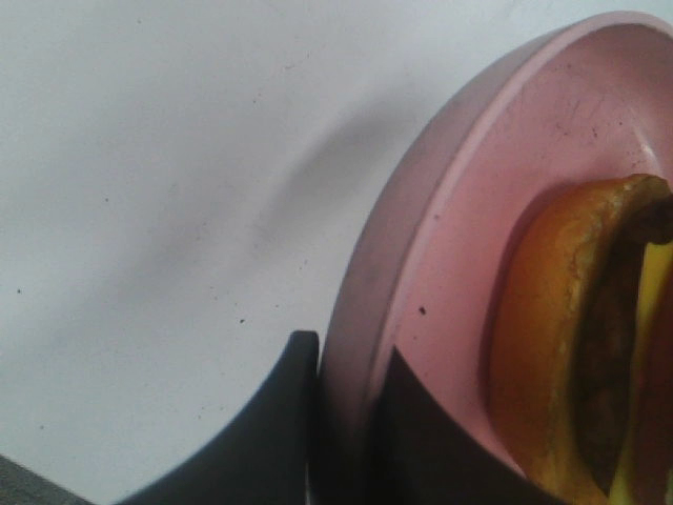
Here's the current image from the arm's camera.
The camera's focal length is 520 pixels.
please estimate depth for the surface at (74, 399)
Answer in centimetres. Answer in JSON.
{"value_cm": 20.6}
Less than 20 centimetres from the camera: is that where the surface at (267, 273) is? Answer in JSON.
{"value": false}
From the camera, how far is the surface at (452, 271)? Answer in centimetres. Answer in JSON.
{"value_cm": 14.1}
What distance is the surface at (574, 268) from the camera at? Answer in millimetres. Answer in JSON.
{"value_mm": 141}
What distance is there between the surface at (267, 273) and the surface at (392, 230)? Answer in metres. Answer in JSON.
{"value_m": 0.148}
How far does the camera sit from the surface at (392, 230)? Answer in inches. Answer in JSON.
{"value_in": 4.0}
